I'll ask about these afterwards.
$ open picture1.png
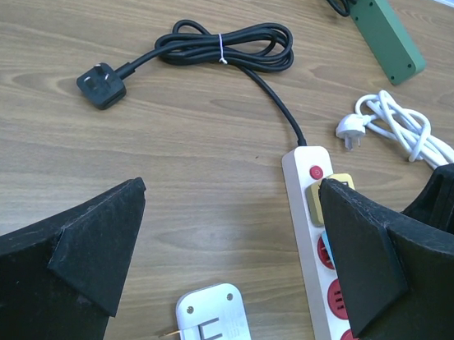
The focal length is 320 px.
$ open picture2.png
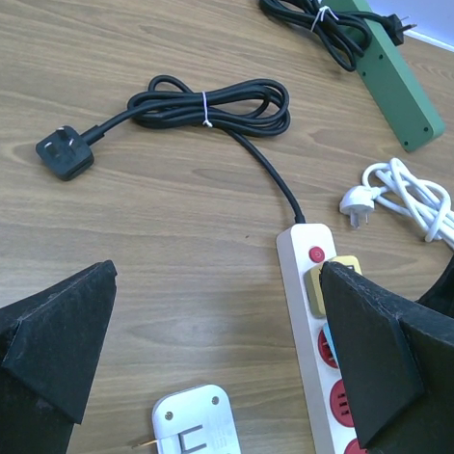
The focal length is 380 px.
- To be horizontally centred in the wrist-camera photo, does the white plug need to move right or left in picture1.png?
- left
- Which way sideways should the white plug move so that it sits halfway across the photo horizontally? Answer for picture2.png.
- left
